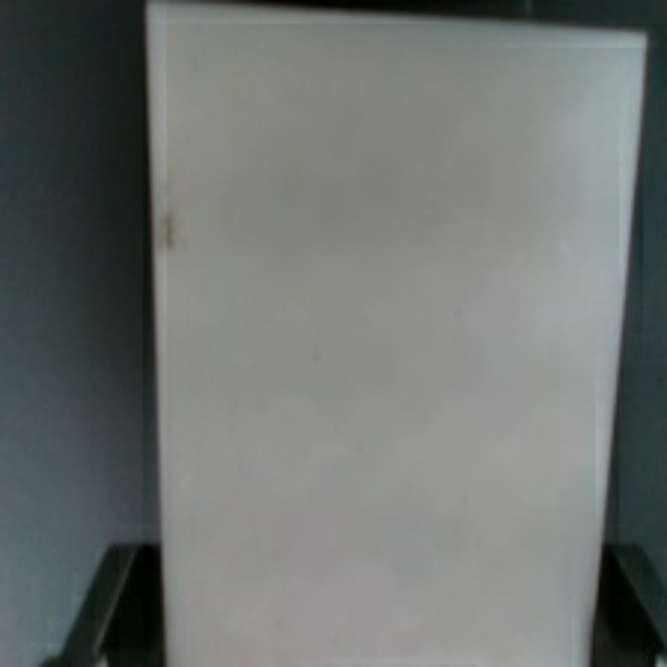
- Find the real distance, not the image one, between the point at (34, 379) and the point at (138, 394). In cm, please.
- 2.0 cm
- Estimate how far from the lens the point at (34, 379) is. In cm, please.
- 9.1 cm
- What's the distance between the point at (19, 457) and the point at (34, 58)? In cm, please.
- 4.3 cm
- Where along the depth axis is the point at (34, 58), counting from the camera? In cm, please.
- 8.5 cm
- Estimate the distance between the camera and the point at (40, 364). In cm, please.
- 9.1 cm
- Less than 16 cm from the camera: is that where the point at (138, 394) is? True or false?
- True
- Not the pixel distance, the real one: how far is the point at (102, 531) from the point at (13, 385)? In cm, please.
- 2.3 cm
